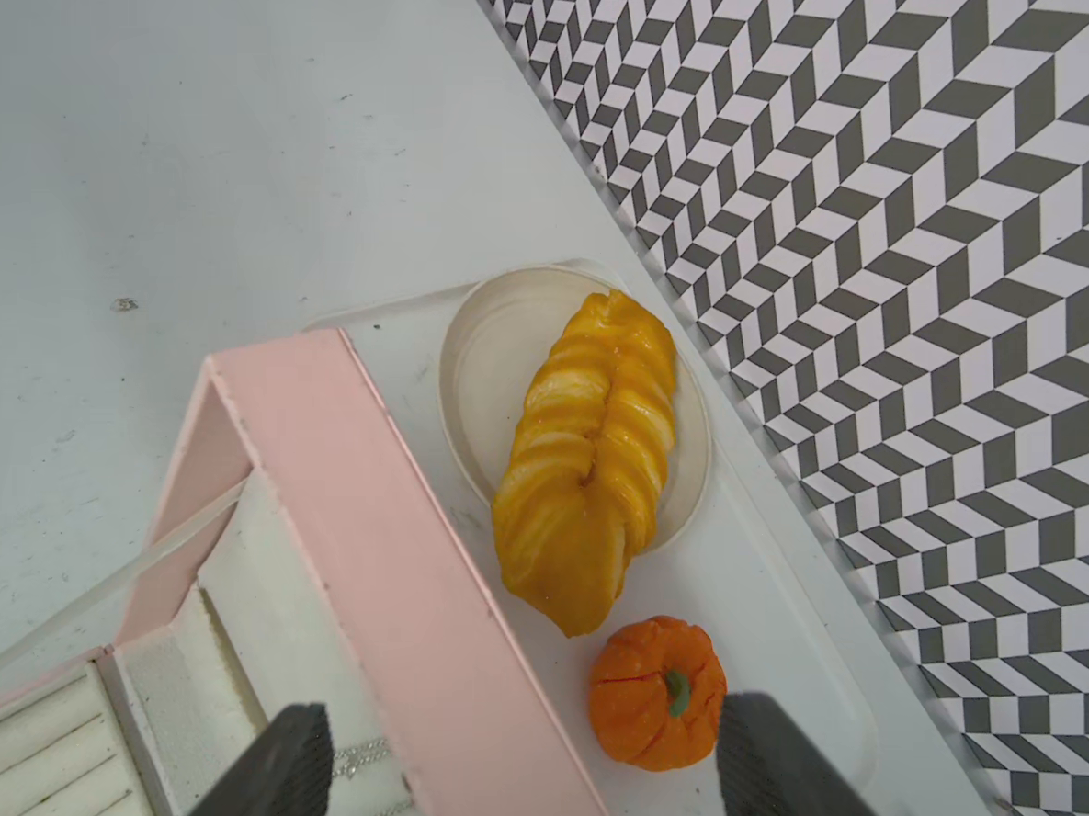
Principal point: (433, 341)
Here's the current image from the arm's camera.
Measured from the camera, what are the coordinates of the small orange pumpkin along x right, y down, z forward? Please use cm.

(9.3, 15.5, 32.9)

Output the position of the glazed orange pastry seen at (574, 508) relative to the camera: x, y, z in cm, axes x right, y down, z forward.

(5.1, 7.2, 33.2)

